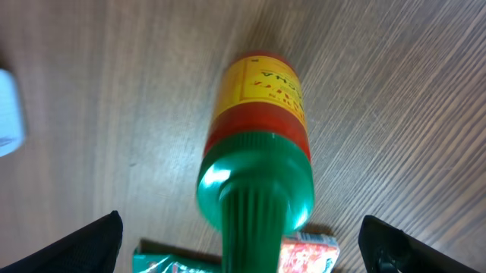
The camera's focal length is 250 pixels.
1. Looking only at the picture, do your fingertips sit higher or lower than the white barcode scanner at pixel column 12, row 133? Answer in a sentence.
The fingertips are lower in the picture.
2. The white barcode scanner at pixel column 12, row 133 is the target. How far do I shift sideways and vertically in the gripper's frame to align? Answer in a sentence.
To line the gripper up with the white barcode scanner at pixel column 12, row 133 in its own frame, it should move 23.0 cm to the left and 2.8 cm down.
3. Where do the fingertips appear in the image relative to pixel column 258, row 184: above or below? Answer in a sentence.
The fingertips appear below pixel column 258, row 184 in the image.
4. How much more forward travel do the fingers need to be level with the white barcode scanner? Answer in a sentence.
Projected onto the approach axis, the distance from the fingertips to the white barcode scanner comes to 15.1 cm.
